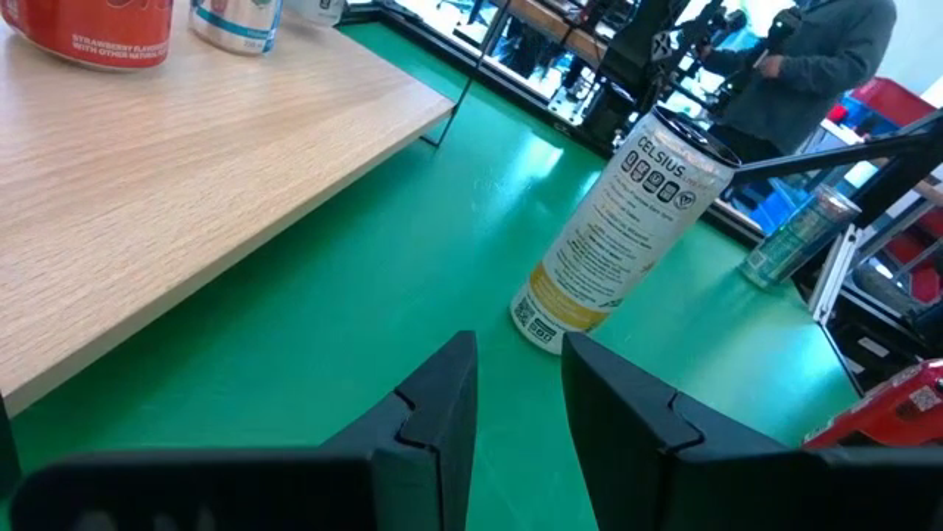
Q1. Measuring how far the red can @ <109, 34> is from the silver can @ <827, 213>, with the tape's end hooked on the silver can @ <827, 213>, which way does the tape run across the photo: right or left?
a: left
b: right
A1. a

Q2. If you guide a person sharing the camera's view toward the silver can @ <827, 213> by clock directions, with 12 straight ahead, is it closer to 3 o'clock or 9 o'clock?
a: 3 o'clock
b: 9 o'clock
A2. a

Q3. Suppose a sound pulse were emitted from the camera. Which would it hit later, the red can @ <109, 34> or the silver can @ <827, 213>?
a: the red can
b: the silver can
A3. b

